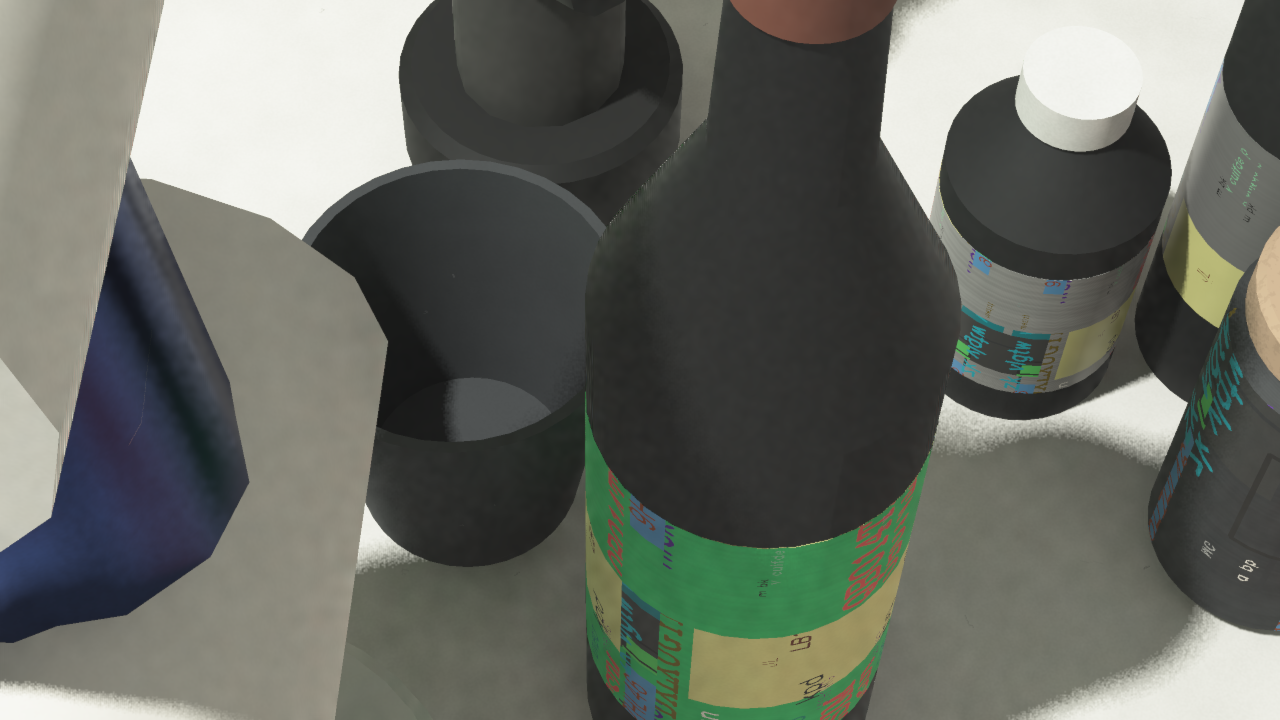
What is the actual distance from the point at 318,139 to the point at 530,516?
16.4 centimetres

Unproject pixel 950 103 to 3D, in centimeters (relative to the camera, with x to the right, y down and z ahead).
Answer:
(9.7, -8.0, 74.3)

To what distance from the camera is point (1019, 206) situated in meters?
0.609

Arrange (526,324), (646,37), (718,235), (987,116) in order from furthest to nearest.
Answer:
(646,37) → (526,324) → (987,116) → (718,235)

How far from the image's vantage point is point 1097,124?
590 millimetres

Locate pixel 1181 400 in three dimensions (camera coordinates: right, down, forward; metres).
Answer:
(0.156, 0.012, 0.687)

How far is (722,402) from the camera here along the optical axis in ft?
1.489

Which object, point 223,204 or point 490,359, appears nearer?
point 223,204

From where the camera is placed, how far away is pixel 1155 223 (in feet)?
2.041

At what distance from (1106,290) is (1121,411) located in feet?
0.211

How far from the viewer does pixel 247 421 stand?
42.0cm

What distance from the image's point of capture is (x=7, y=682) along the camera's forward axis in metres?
0.379

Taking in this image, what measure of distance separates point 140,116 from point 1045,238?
0.952 feet

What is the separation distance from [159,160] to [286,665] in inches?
13.61

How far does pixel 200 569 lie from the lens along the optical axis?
0.401m

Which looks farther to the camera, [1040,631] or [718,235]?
[1040,631]

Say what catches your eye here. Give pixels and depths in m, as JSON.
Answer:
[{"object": "cup", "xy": [471, 351], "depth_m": 0.673}]

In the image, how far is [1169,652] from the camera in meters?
0.644
